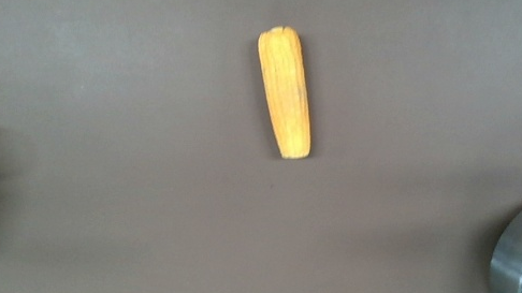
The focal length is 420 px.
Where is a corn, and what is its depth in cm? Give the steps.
Location: (279, 43)
Edges: (276, 27), (293, 158)
Size in pixels = sqrt((293 - 276)**2 + (158 - 27)**2) = 132 px
Real size ~ 15.3 cm
Distance from the camera = focal length * real size / size in pixels = 420 * 15.3 / 132 = 48.7 cm
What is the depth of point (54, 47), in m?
0.52
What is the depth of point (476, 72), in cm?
51.8
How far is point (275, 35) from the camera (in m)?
0.47
